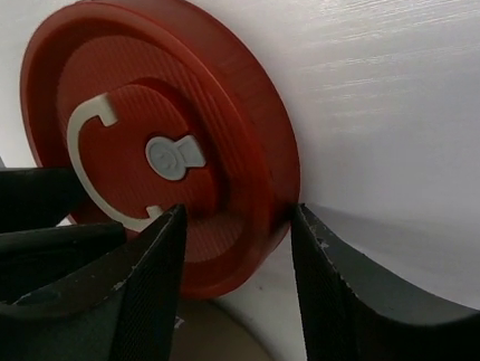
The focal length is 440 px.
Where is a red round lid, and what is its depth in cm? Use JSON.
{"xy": [144, 97], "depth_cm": 13.8}
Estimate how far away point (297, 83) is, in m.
0.127
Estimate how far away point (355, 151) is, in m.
0.127
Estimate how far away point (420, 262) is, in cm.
13.2
